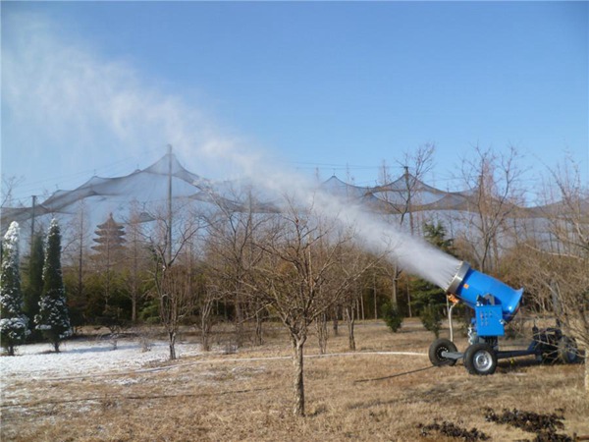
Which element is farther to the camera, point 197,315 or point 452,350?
point 197,315

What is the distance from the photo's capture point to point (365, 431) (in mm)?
6195

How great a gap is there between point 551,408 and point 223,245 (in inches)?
513

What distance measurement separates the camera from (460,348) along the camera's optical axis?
14641 millimetres

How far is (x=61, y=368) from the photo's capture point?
13539 mm

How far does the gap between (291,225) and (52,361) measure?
10278 mm

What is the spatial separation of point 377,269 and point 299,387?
1111 cm

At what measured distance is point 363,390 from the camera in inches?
348

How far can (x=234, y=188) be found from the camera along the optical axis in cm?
1778

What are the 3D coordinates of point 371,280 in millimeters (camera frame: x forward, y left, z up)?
(18875, -2933, -2260)

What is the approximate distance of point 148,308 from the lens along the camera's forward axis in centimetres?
2394

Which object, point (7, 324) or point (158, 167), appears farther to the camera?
point (158, 167)

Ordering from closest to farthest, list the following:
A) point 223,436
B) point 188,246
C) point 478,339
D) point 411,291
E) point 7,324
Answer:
point 223,436
point 478,339
point 7,324
point 188,246
point 411,291

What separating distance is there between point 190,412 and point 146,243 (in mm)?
12547

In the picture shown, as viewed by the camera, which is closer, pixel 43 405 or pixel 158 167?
pixel 43 405

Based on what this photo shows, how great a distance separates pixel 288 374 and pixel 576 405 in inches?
225

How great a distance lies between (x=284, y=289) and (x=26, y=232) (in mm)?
23804

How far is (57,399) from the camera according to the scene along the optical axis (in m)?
8.87

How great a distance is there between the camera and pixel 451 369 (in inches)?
428

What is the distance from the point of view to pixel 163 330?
850 inches

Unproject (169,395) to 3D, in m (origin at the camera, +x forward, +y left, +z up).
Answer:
(9.01, 2.27, -3.16)

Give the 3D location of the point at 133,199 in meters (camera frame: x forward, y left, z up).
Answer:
(28.17, 9.12, 1.20)

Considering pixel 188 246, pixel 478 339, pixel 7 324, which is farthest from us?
pixel 188 246
